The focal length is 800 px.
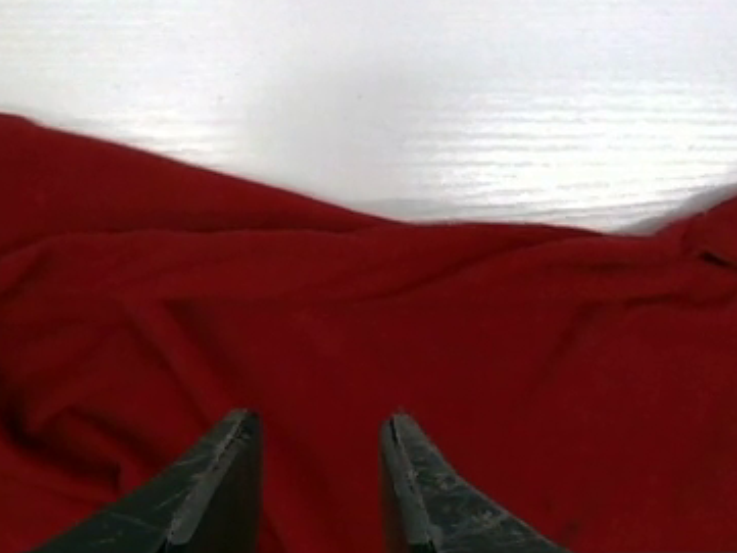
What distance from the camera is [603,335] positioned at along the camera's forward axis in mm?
282

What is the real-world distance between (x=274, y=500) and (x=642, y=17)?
0.206 metres

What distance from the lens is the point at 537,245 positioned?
0.278 m

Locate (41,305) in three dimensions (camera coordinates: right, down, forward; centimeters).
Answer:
(-10.8, 1.0, 26.2)

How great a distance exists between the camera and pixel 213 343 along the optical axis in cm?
26.6

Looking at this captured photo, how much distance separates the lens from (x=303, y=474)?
0.879ft

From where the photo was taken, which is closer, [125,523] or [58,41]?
[125,523]

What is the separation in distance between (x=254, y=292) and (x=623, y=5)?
15.7cm

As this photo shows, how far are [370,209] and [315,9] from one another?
6.7cm

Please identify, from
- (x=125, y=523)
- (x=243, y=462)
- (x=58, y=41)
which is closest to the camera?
(x=125, y=523)

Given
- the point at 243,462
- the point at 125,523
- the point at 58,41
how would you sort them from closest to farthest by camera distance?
the point at 125,523 < the point at 243,462 < the point at 58,41

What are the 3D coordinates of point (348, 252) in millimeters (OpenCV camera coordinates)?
(-7, -8, 269)

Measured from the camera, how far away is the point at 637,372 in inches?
11.17

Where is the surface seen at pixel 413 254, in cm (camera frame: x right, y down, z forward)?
(1.5, -0.7, 27.3)

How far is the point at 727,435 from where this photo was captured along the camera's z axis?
0.948 feet

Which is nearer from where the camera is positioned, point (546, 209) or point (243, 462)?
point (243, 462)

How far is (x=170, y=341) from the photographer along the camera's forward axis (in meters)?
0.262

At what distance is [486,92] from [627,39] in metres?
0.052

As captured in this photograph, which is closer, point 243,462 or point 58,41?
point 243,462

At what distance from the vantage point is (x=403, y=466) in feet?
0.358

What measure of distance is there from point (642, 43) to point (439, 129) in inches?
2.96

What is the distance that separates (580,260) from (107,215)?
6.31 inches

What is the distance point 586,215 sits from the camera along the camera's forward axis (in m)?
0.282
